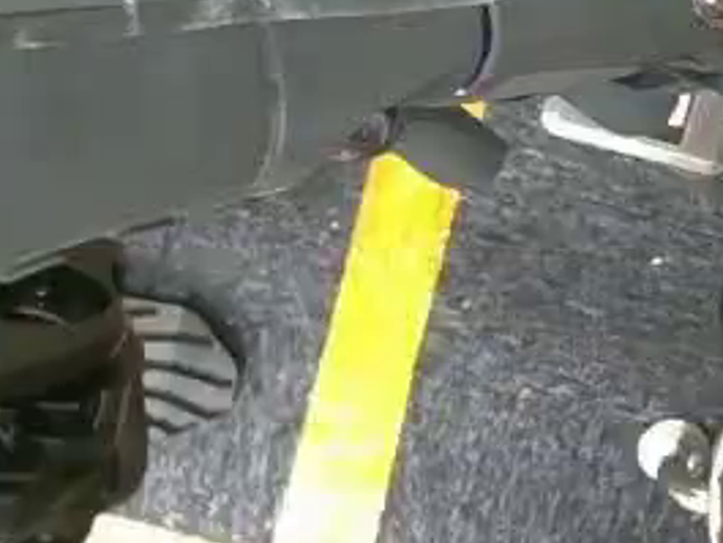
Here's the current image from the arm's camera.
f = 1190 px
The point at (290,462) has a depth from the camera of 84.8 cm.
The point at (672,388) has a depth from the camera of 76.7 cm.
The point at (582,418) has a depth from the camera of 78.8 cm.
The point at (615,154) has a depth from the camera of 72.9 cm.
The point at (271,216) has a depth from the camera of 79.6 cm.
